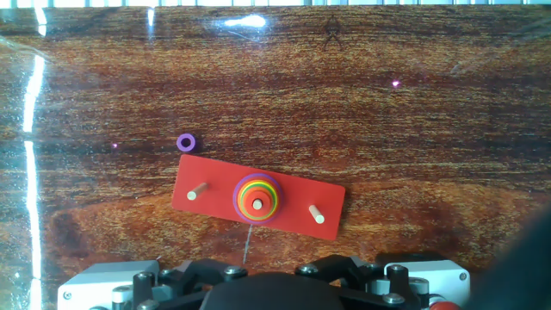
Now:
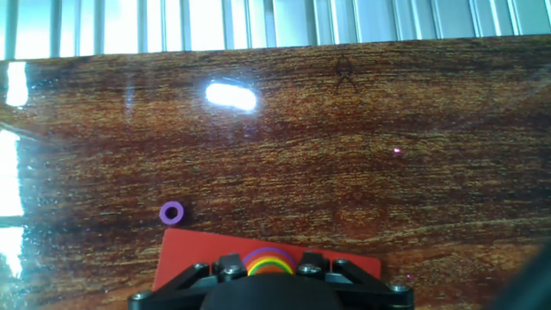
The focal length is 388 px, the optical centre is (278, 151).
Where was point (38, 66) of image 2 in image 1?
[74, 14]
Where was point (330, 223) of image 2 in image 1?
[310, 158]
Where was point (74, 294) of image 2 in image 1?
[112, 198]
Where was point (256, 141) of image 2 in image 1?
[255, 88]
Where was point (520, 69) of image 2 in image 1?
[486, 36]
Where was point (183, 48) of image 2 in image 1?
[196, 3]
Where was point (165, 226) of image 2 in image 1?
[181, 152]
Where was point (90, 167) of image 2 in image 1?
[121, 102]
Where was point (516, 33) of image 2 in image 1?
[488, 2]
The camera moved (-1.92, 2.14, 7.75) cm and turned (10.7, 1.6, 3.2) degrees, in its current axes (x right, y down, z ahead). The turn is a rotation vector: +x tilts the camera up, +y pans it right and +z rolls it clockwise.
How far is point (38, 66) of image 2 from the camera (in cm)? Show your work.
In image 1: (74, 14)
Lens distortion: small
With the camera's turn undone = (74, 14) rotated by (-10.7, -1.6, -3.2) degrees = (64, 101)
Disparity in y = 101 - 66 = 35 px
Pixels from centre = 101 - 151 = -50 px
Depth = (focal length * move down - pixels from centre * move ahead) / disparity = (388 * 2.14 - (-50) * 7.75) / 35 = (830.32 - (-387.5)) / 35 = 1217.82 / 35 = 34.8 cm
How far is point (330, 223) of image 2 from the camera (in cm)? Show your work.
In image 1: (310, 158)
Lens distortion: small
With the camera's turn undone = (310, 158) rotated by (-10.7, -1.6, -3.2) degrees = (302, 230)
Disparity in x = 302 - 330 = -28 px
Pixels from centre = 302 - 278 = 24 px
Depth = (focal length * move right - pixels from centre * move ahead) / disparity = (388 * (-1.92) - 24 * 7.75) / (-28) = (-744.96 - 186) / (-28) = -930.96 / (-28) = 33.2 cm
